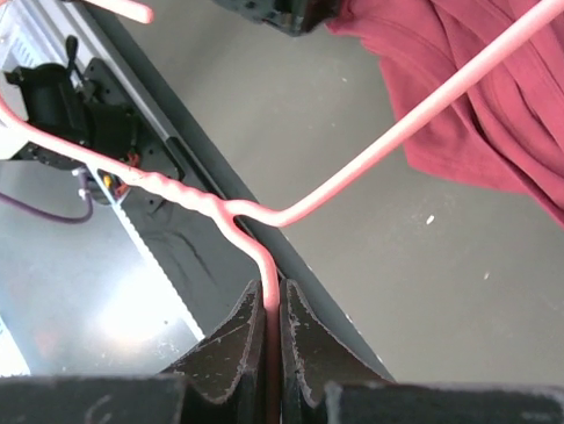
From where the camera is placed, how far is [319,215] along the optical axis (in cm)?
42.6

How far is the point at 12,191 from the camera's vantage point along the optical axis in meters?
0.685

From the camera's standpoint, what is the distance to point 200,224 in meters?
0.498

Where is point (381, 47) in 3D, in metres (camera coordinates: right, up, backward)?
(0.075, 0.125, -0.347)

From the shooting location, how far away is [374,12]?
355 millimetres

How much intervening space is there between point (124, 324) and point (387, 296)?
352 mm

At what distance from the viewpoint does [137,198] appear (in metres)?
0.543

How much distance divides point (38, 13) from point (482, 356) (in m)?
0.666

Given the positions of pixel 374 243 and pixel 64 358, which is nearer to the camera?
pixel 374 243

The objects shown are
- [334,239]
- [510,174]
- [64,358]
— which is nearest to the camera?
[510,174]

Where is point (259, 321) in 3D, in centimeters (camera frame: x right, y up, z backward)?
(-0.5, -2.5, -10.4)

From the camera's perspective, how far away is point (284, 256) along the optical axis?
0.455 meters

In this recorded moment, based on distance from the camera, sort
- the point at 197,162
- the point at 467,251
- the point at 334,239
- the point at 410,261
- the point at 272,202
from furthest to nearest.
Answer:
the point at 197,162
the point at 272,202
the point at 334,239
the point at 410,261
the point at 467,251

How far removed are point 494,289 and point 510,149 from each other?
0.369 feet

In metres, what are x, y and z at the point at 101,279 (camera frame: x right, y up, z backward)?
(-0.236, -0.088, -0.594)

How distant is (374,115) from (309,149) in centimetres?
6.8

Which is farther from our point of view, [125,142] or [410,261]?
[125,142]

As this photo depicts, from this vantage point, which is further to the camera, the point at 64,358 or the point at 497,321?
the point at 64,358

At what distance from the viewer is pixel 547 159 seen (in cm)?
30.7

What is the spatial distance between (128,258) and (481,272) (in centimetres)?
40.6

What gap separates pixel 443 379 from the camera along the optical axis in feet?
1.244

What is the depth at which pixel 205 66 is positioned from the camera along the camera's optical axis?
47.9 centimetres

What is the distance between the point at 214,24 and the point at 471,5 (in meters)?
0.262
